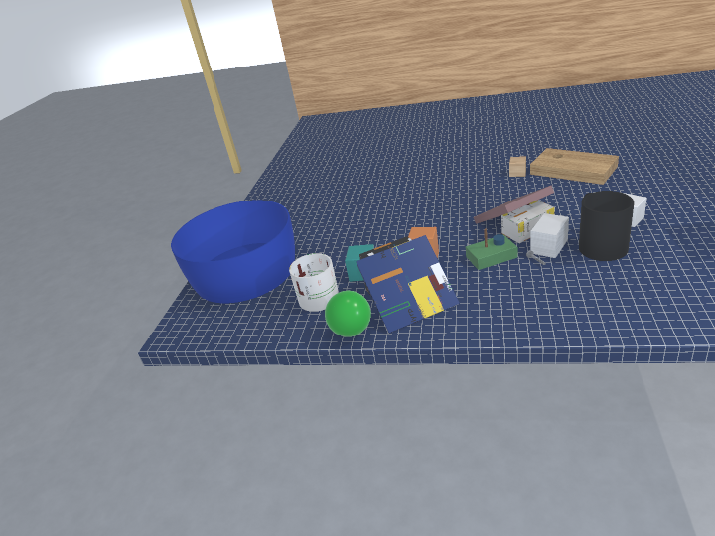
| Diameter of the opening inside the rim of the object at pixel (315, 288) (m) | 0.063 |
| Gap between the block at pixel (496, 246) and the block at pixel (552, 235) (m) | 0.024 |
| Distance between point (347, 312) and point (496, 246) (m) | 0.290 |
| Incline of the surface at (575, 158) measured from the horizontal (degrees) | 0 |
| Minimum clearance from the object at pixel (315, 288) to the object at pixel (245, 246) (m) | 0.046 |
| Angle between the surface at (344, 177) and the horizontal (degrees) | 0 |
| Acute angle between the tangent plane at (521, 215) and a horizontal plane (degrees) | 1 |
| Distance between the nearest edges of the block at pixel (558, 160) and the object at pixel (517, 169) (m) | 0.009 |
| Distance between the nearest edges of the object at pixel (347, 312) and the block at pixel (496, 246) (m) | 0.200 |
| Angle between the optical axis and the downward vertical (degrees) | 57 |
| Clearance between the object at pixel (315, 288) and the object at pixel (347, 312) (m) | 0.041 |
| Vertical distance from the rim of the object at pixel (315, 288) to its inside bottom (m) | 0.062 |
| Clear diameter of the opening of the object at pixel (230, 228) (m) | 0.202 |
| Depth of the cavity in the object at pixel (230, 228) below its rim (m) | 0.086 |
